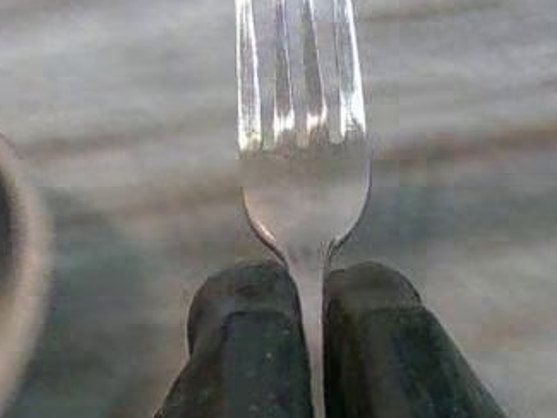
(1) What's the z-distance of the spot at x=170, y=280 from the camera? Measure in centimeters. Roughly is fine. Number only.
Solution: 15
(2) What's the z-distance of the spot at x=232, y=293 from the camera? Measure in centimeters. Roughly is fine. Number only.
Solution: 9
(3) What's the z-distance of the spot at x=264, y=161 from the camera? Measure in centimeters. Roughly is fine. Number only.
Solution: 13
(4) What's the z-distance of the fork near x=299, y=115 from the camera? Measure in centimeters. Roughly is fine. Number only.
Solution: 14
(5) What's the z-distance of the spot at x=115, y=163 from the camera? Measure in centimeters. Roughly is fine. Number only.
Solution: 18
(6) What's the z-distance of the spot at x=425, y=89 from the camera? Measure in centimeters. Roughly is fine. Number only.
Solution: 19
